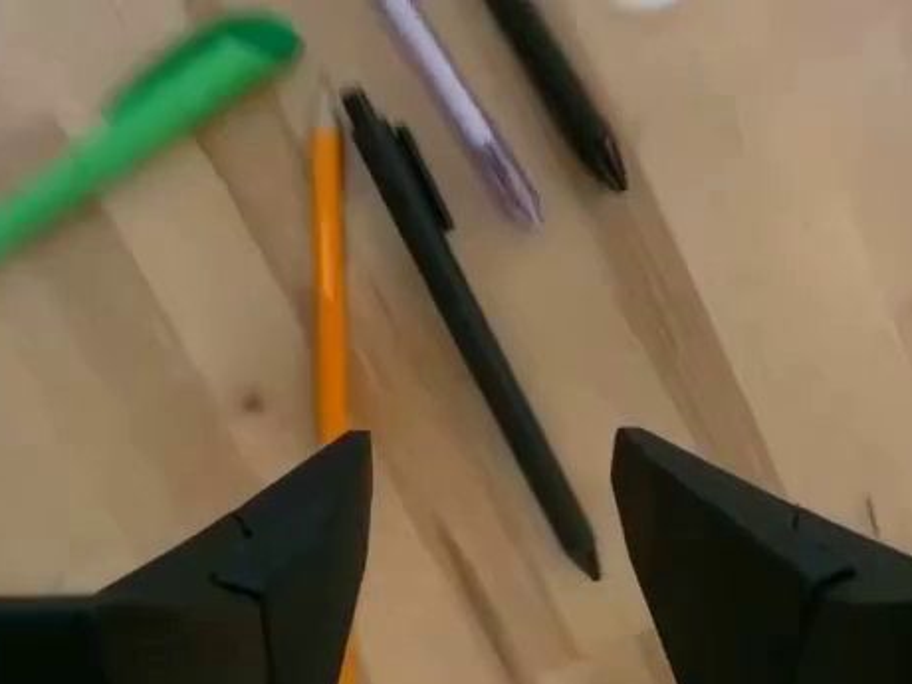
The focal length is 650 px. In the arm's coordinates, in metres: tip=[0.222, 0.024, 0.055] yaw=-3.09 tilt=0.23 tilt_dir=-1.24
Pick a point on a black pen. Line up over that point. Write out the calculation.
Black pen: at (470, 340)
Where the gripper would land: (503, 395)
Gap right in the image ≈ -0.009 m
Gap up in the image ≈ 0.014 m
Image right, in the arm's axes = (cos(yaw), sin(yaw)) = (cos(-3.09), sin(-3.09)) = (-0.999, -0.052)
Image up, in the arm's axes = (-sin(yaw), cos(yaw)) = (0.052, -0.999)
Move = gap right × image right + gap up × image up = -0.009 × (-0.999, -0.052) + 0.014 × (0.052, -0.999) = (0.010, -0.014) m
New position = tip + move = (0.222, 0.024) + (0.010, -0.014) = (0.232, 0.010) m
Length of the move = √(0.010² + (-0.014)²) = 0.017 m
Lined up before the move (within 0.02 m)? 0.017 < 0.02, so yes
